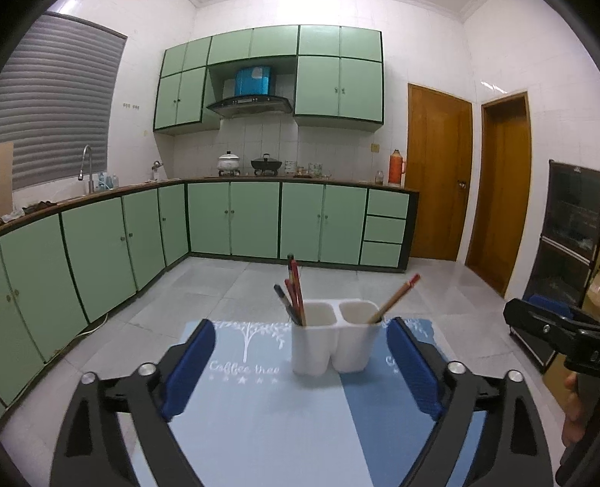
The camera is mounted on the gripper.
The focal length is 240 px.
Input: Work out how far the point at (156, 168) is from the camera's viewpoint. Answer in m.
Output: 2.035 metres
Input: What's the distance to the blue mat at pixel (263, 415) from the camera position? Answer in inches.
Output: 11.2 inches
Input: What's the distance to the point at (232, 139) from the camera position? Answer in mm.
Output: 2365 millimetres
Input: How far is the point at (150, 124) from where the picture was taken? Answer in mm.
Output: 1910 millimetres
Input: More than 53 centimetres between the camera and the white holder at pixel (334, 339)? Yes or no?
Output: no
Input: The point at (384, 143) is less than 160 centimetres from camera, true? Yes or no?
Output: no
